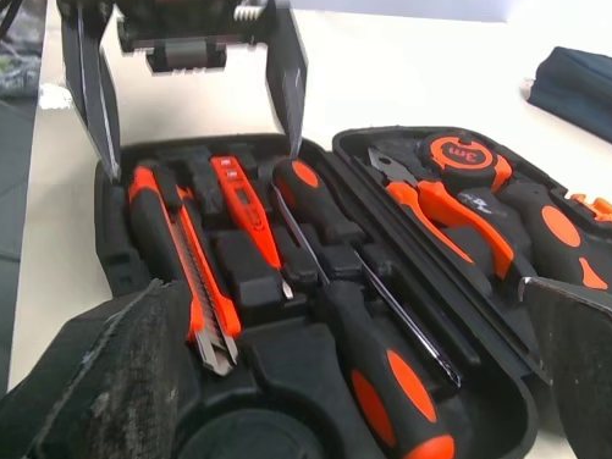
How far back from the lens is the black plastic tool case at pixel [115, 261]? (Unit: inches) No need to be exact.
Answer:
9 in
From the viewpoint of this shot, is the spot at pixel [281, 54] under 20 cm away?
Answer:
No
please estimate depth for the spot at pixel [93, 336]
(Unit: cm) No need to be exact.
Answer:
7 cm
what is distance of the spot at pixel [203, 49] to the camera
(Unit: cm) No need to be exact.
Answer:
23 cm
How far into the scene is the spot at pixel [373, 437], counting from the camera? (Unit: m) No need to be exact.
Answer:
0.17 m
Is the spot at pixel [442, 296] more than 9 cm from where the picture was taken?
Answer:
Yes
